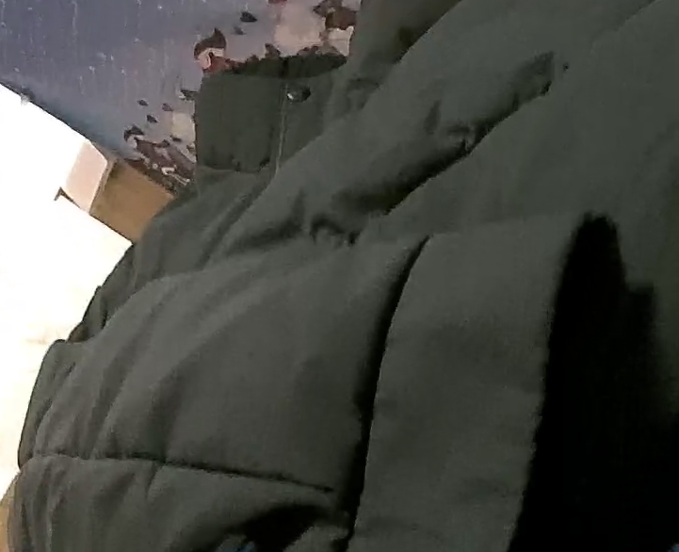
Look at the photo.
Please report how much more distance separates the camera from point (256,29) than from point (417,383). Roughly is fine. Answer: Point (256,29) is farther by 71 centimeters.
If I drew a straight line from point (355,342) to point (416,429), how long would it be? Roughly is fine. Answer: ~2 centimeters
Estimate depth: point (355,342). Roughly is fine. Answer: It's 10 centimeters away.
How far is point (416,429) from where the picture was taken? Roughly is fine. Answer: It's 9 centimeters away.
